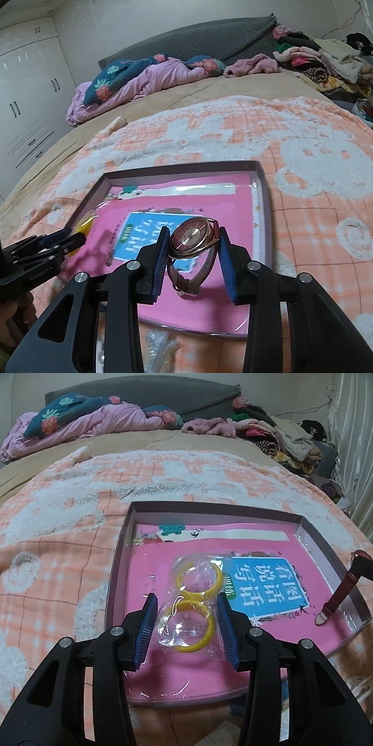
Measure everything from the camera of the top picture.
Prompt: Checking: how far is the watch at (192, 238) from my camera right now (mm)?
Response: Close to 109 millimetres.

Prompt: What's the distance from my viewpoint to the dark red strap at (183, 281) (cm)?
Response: Estimated at 13.7 centimetres.

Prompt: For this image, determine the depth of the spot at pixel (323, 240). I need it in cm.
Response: Roughly 15.3 centimetres.

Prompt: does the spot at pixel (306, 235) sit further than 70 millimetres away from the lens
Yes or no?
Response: yes

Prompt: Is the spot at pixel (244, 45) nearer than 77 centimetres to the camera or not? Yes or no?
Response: no

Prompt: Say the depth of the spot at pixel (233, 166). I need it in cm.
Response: Roughly 26.3 centimetres.

